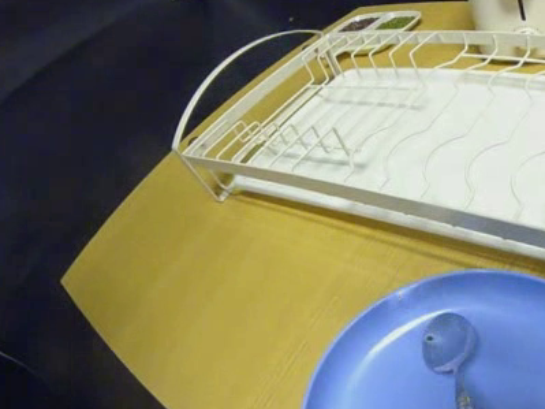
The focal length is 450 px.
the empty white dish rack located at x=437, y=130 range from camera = 406 mm
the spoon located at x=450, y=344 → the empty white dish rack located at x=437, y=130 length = 257 mm
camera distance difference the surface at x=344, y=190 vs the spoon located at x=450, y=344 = 80 mm
